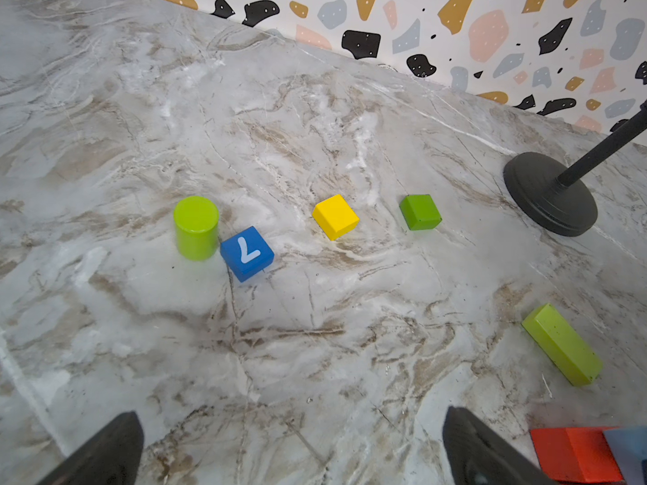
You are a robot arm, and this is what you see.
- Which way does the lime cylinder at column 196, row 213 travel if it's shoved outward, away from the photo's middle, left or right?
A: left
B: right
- A
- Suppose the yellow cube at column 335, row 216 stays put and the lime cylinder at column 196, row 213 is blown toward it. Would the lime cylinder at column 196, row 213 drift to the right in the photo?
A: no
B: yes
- B
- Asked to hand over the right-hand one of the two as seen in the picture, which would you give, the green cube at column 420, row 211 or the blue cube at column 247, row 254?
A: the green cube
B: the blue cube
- A
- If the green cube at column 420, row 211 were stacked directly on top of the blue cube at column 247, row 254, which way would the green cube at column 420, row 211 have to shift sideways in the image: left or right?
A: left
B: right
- A
